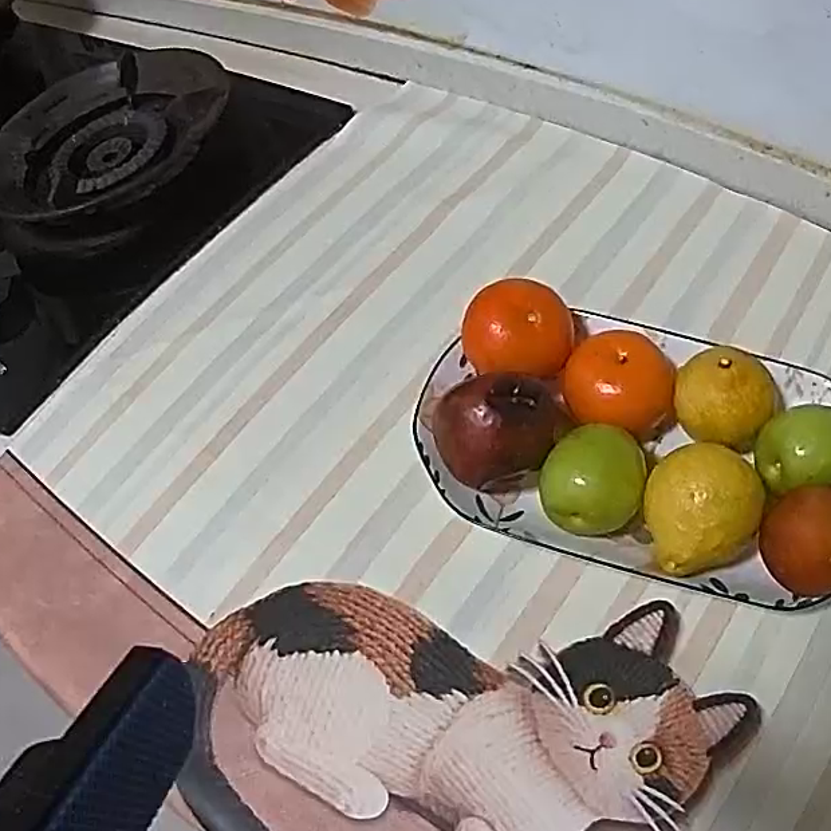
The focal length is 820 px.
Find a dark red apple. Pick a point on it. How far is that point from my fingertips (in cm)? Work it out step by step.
Where the fingertips would meet: pixel (520, 628), depth ~ 13.1 cm
Dark red apple: pixel (497, 426), depth ~ 41.3 cm
Ahead = object depth - fingertip depth = 41.3 - 13.1 = 28.2 cm
Right of the fingertips ~ -1.2 cm
Down from the fingertips ~ -2.9 cm
Straight-line distance = sqrt(ahead**2 + right**2 + down**2) = sqrt(28.2**2 + (-1.2)**2 + (-2.9)**2) = 28.4 cm
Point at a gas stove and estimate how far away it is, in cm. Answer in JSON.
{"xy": [73, 186], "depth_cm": 60.6}
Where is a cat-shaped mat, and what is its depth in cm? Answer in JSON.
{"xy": [476, 716], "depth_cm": 39.2}
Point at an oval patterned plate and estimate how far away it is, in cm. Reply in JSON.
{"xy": [446, 488], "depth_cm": 43.5}
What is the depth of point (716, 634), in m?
0.413
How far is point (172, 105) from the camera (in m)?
0.632
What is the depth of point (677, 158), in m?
0.615
